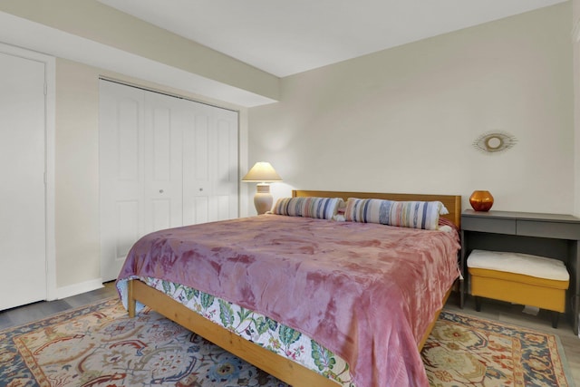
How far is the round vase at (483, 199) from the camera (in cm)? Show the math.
Edge pixels: (469, 201), (493, 201)
Physical size ≈ 21.4 cm
Size in pixels = 493 - 469 = 24 px
Focal length ≈ 310 px
Distance = focal length · physical size / size in pixels = 310 · 21.4 / 24 = 276.4 cm
